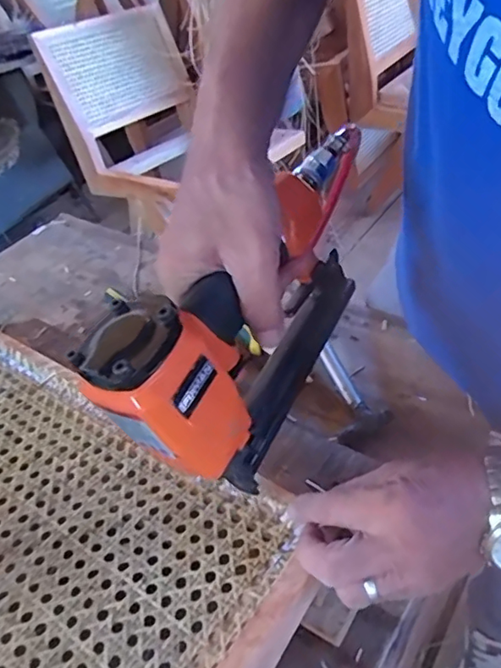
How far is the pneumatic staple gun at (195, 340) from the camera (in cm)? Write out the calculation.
Edge pixels: (350, 126), (182, 472)
Physical span ~ 26.8 cm
Apparent span = sqrt((350 - 182)**2 + (472 - 126)**2) = 385 px
Focal length ~ 550 px
Distance from the camera = focal length * physical span / apparent span = 550 * 26.8 / 385 = 38.3 cm
